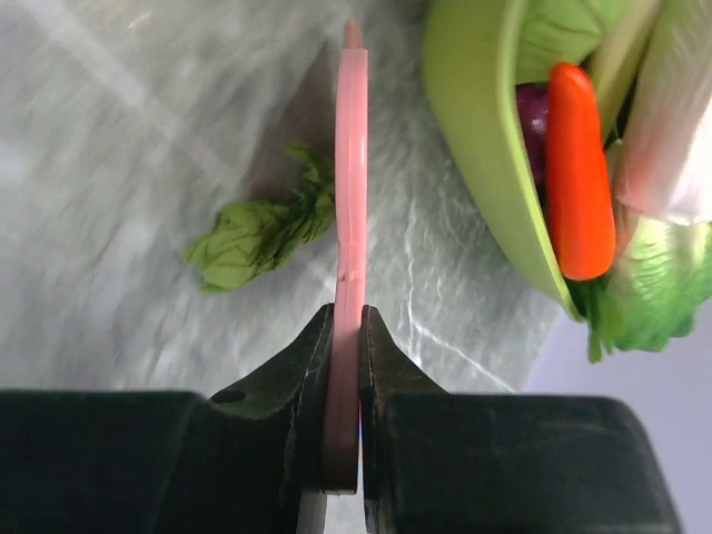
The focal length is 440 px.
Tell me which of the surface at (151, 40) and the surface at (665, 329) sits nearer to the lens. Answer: surface at (151, 40)
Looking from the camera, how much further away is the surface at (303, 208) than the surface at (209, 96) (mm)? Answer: 47
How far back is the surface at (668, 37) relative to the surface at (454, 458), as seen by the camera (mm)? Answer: 216
